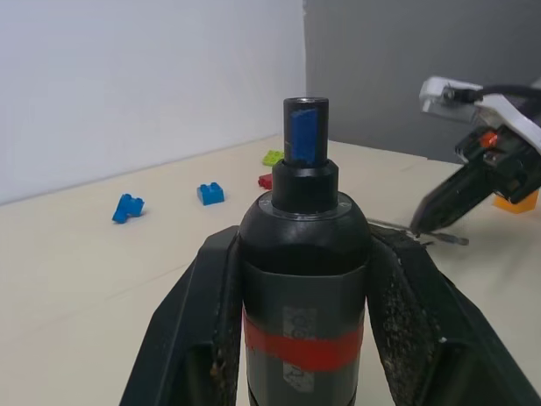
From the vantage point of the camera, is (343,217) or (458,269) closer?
(343,217)

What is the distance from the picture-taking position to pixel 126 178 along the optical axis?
2.156ft

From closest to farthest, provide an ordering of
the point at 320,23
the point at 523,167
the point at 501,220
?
1. the point at 523,167
2. the point at 501,220
3. the point at 320,23

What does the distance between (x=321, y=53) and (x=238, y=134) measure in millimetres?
299

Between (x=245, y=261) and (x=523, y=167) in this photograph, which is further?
(x=523, y=167)

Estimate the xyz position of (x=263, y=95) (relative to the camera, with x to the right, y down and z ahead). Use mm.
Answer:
(-18, -262, 846)

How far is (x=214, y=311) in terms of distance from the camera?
6.3cm

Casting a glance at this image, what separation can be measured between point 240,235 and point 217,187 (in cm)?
41.6

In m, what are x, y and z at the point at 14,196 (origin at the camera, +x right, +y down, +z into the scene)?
(-0.426, -0.010, 0.573)

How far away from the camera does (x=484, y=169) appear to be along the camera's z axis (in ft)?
0.817

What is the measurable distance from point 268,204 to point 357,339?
0.137 feet

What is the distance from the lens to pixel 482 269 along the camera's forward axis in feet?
1.002

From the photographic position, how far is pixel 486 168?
248 mm

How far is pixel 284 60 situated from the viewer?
863mm

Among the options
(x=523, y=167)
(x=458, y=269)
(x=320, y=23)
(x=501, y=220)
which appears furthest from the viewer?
(x=320, y=23)

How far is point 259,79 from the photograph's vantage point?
82.9cm

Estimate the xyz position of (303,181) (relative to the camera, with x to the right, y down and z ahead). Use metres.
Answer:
(0.007, -0.005, 0.077)

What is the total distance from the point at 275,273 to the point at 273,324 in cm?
1.4

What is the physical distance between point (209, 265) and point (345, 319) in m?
0.035

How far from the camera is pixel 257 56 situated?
0.811 m

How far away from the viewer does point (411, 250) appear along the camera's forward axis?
0.074 meters

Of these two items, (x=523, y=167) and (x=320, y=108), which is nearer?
(x=320, y=108)

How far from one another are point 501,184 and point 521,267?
108mm
